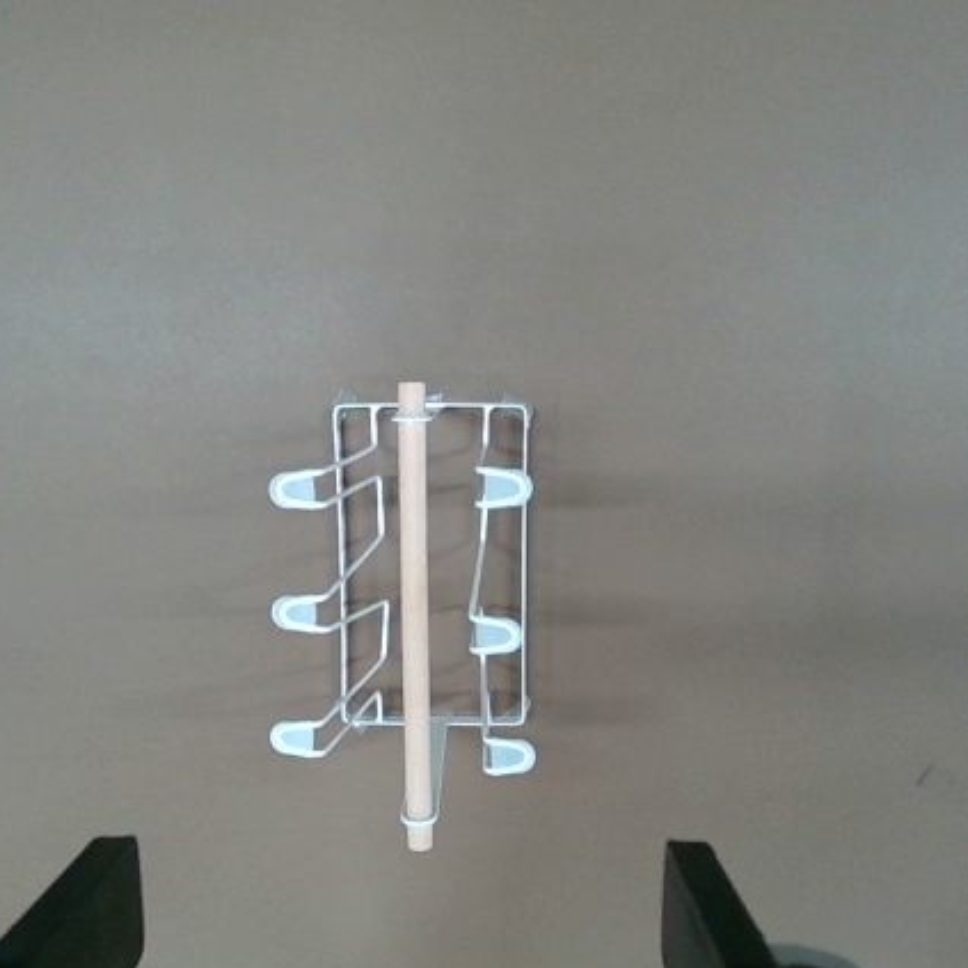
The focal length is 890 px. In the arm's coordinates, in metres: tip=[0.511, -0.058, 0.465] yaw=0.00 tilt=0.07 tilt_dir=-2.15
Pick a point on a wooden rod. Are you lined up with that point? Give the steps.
Wooden rod: at (413, 390)
Where the gripper would land: (468, 549)
Gap right in the image ≈ -0.020 m
Gap up in the image ≈ 0.104 m
Image right, in the arm's axes = (cos(yaw), sin(yaw)) = (cos(0.00), sin(0.00)) = (1.000, 0.000)
Image up, in the arm's axes = (-sin(yaw), cos(yaw)) = (0.000, 1.000)
Move = gap right × image right + gap up × image up = -0.020 × (1.000, 0.000) + 0.104 × (0.000, 1.000) = (-0.020, 0.104) m
New position = tip + move = (0.511, -0.058) + (-0.020, 0.104) = (0.491, 0.046) m
Distance to move = √((-0.020)² + 0.104²) = 0.106 m
Lined up (within 0.02 m)? 0.106 ≥ 0.02, so no
